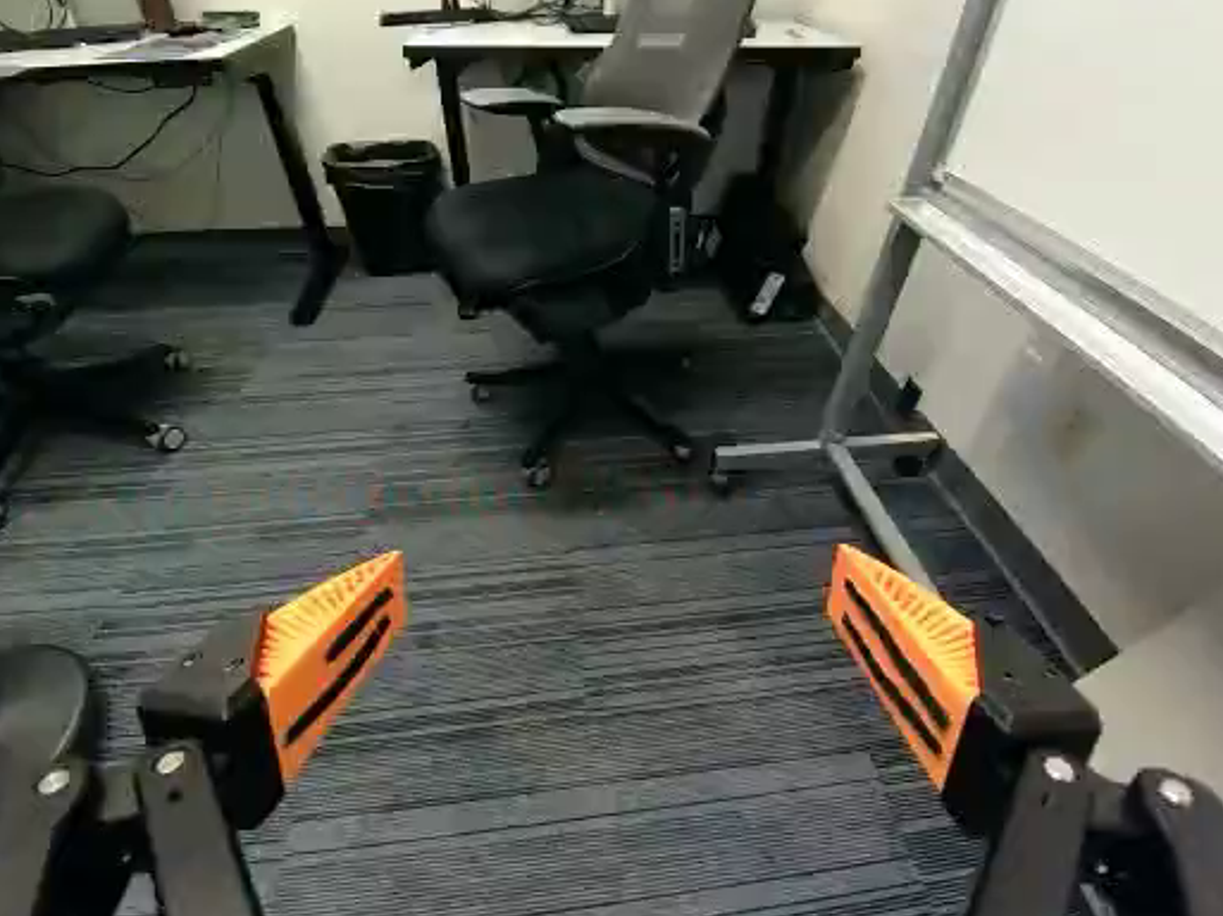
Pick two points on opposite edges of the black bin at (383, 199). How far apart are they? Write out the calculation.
True size: about 46.3 cm
Edges: (381, 141), (387, 274)
Apparent size = sqrt((387 - 381)^2 + (274 - 141)^2) = 133 px
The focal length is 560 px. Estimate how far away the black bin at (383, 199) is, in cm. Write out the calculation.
Distance = focal length * true size / apparent size = 560 * 46.3 / 133 = 194.9 cm
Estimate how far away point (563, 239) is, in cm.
104.8
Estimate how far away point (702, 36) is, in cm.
94.1
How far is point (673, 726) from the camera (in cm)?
92.7
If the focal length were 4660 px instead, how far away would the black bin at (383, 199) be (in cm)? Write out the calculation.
Distance = focal length * true size / apparent size = 4660 * 46.3 / 133 = 1622.2 cm
